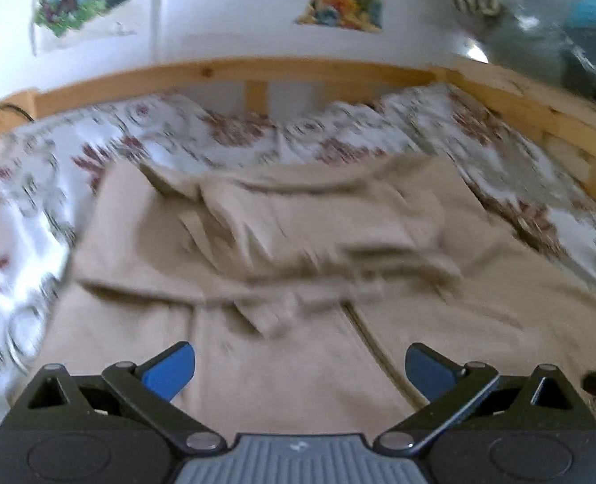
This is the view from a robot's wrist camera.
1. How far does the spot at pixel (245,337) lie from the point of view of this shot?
27.9 cm
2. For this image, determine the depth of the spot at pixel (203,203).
41.5 cm
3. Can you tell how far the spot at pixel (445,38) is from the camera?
79.9 cm
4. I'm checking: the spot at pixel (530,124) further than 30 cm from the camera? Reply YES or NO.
YES
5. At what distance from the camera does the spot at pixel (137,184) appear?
40.2 cm
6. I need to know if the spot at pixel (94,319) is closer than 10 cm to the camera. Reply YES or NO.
NO
